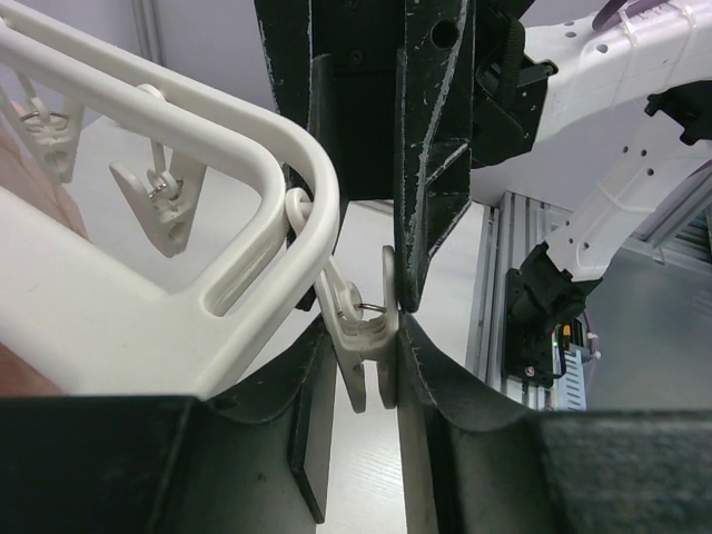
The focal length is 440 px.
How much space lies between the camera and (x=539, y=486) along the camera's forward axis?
0.109ft

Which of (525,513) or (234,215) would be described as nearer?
(525,513)

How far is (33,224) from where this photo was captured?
9.3cm

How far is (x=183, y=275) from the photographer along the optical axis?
23.05 inches

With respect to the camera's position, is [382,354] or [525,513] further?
[382,354]

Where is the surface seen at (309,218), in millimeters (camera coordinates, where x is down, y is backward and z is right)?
(-11, -100, -12)

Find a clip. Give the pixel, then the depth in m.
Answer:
(367, 350), 0.122 m

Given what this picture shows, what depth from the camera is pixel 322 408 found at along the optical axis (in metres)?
0.104

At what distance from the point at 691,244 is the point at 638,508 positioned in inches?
41.63

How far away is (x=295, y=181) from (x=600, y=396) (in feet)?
2.032

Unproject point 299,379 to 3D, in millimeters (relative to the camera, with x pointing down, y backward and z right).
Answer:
(23, -88, -13)

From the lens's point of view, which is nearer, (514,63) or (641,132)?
(514,63)

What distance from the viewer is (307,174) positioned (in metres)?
0.110

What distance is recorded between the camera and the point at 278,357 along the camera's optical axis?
10.3cm

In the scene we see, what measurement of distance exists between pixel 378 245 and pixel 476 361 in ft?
0.761

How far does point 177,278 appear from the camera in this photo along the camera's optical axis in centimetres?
58.0

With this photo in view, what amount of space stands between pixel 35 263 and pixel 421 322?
55.8 centimetres

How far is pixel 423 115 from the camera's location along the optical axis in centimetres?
12.5
